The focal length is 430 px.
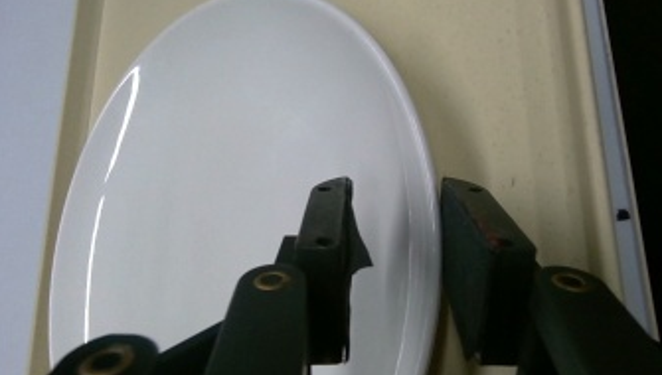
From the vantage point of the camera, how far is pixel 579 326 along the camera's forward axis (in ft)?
0.193

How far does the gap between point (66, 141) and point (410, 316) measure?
0.237m

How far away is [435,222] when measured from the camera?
0.092m

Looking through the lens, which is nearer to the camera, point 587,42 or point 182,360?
point 182,360

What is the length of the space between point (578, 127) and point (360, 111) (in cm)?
5.6

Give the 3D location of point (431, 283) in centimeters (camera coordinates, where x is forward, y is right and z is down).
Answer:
(9.1, 2.2, 2.1)

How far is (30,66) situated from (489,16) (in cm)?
36.5

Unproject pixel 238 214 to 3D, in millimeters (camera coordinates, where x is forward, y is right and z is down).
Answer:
(166, -35, 10)

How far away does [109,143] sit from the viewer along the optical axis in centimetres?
22.0

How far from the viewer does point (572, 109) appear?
10.3 centimetres

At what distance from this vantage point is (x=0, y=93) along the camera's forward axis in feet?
1.250

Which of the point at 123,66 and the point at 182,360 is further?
the point at 123,66

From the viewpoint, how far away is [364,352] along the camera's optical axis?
0.344 feet

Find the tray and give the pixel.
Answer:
(510, 85)

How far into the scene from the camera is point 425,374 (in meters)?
0.094

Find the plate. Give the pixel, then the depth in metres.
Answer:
(234, 154), 0.172 metres

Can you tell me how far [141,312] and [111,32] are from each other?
0.173 meters

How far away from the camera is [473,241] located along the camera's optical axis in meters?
0.076
